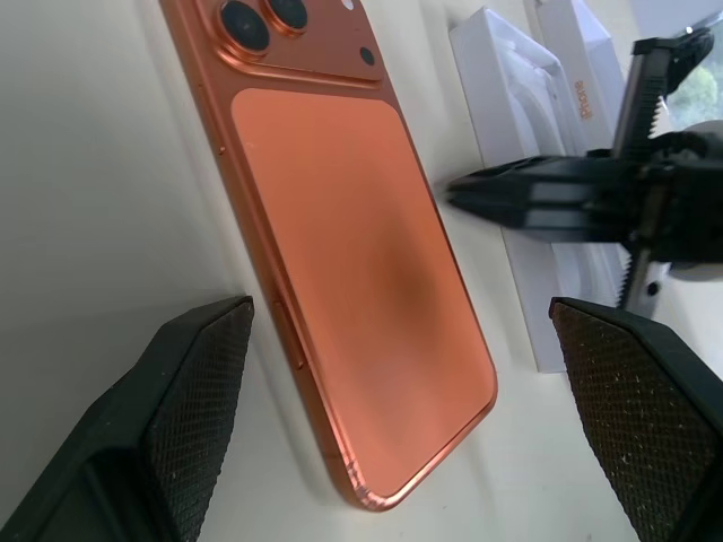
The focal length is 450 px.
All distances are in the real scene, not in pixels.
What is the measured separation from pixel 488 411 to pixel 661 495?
82 mm

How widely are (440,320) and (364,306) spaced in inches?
1.26

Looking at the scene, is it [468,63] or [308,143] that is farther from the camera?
[468,63]

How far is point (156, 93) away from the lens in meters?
0.101

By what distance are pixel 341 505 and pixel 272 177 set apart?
81 mm

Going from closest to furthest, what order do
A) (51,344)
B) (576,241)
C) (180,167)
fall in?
(51,344)
(180,167)
(576,241)

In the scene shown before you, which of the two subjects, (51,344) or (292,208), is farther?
(292,208)

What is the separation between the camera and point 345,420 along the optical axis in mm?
105

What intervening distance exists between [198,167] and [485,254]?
12.4cm

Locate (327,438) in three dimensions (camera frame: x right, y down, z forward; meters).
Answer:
(-0.008, 0.039, 0.105)

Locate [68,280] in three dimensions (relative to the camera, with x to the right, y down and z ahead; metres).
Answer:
(-0.053, 0.001, 0.080)

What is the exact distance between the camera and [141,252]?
9.0cm

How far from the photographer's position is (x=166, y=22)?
107 millimetres

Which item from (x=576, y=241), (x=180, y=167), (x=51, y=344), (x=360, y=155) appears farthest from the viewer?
(x=576, y=241)

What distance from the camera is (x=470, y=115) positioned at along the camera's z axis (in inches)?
8.31

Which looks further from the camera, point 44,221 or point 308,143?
point 308,143

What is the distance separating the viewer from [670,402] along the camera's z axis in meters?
0.062

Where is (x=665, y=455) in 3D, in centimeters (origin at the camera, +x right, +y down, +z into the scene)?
(4.4, 2.6, 6.3)

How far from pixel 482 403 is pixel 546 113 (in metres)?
0.189

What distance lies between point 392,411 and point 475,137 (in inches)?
5.70

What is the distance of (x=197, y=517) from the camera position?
2.71 inches

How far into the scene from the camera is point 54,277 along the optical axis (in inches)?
3.08

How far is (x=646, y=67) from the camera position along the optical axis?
0.164 m
